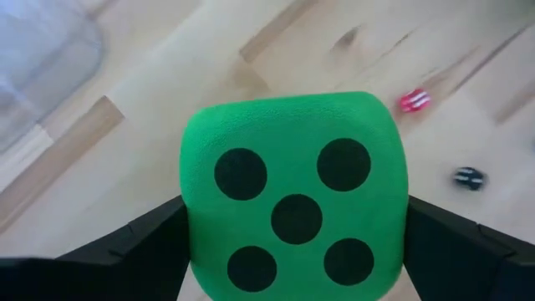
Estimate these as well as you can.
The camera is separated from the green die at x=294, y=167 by 8.5 centimeters.
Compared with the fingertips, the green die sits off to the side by 0.2 centimeters left.
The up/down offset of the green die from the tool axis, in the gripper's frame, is 2.2 centimeters up.
